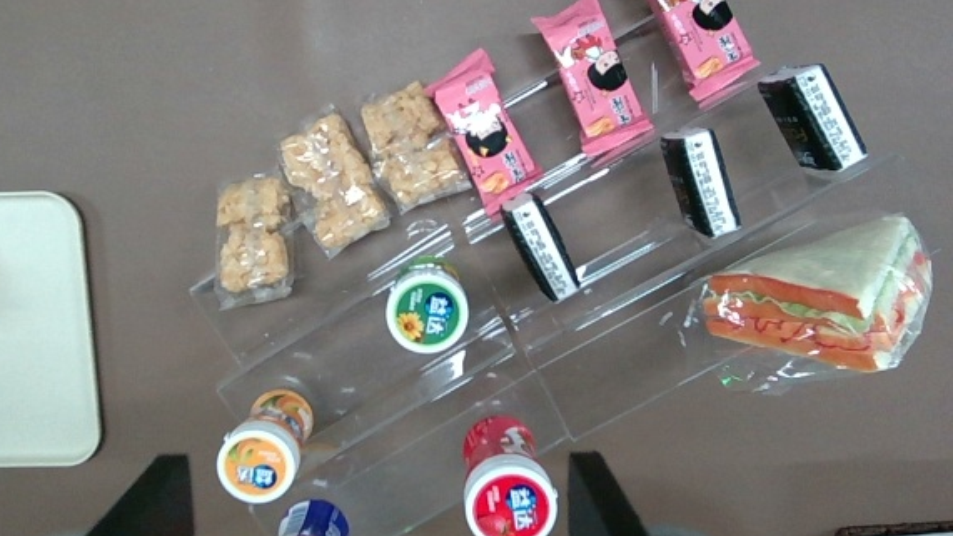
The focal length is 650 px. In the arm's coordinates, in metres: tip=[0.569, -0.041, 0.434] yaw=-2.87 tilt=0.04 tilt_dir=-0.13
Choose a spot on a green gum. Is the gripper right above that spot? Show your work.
Green gum: pixel (429, 309)
Where the gripper would land: (431, 271)
Error right in the picture ≈ -0.002 m
Error up in the picture ≈ -0.025 m
Picture right, in the arm's axes = (cos(yaw), sin(yaw)) = (cos(-2.87), sin(-2.87)) = (-0.963, -0.268)
Picture up, in the arm's axes = (-sin(yaw), cos(yaw)) = (0.268, -0.963)
Move = error right · picture right + error up · picture up = -0.002 · (-0.963, -0.268) + (-0.025) · (0.268, -0.963) = (-0.005, 0.025) m
Target = tip + move = (0.569, -0.041) + (-0.005, 0.025) = (0.564, -0.016) m
Length of the move = √((-0.005)² + 0.025²) = 0.025 m
Lined up (within 0.02 m)? 0.025 ≥ 0.02, so no
